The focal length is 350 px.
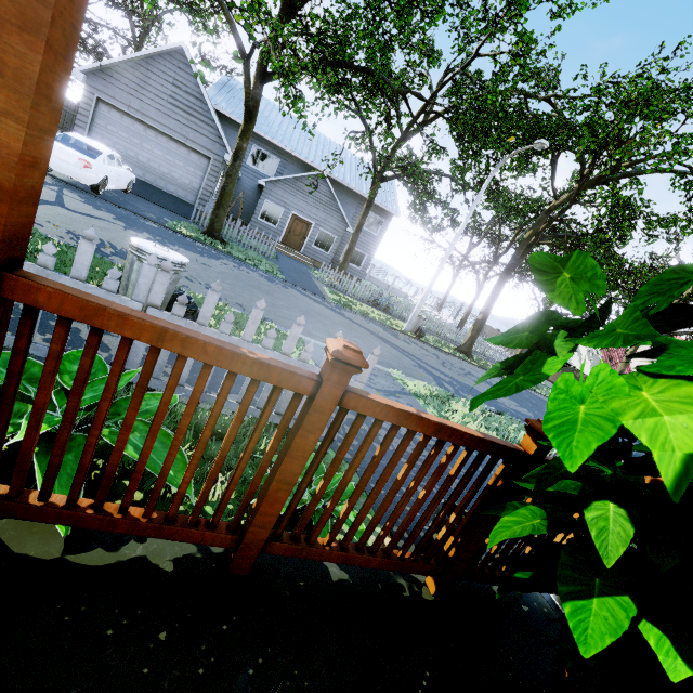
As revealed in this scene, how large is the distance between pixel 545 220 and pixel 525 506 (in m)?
19.1

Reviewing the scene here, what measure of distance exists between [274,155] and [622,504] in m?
28.0

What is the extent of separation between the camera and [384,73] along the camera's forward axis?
17.2 metres

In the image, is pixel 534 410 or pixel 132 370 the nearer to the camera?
pixel 132 370

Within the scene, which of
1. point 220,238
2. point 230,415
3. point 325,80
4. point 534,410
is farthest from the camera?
point 220,238

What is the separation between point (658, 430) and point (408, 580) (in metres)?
1.58

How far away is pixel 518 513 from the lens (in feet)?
4.19

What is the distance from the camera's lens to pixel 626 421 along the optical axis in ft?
2.58

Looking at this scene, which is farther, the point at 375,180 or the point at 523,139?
the point at 375,180

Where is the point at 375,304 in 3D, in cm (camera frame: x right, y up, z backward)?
(161, 234, -1948)

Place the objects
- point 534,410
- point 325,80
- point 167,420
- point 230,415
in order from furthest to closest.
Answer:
1. point 534,410
2. point 325,80
3. point 230,415
4. point 167,420

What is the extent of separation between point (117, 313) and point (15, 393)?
42 cm

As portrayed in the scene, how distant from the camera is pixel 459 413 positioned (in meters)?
7.31

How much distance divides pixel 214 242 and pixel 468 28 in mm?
14128

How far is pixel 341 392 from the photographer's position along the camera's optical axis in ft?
4.15

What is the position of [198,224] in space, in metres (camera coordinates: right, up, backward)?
(-7.01, 5.78, -16.44)

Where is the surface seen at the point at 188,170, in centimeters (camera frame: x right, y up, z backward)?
(-776, 866, -1706)

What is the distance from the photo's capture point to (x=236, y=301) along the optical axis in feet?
25.4

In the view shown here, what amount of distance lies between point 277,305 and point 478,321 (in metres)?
12.8

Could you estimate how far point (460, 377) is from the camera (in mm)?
12312

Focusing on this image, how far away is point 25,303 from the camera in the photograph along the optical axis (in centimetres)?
94

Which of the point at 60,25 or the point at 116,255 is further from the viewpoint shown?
the point at 116,255

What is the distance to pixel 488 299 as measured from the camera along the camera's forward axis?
18.2m
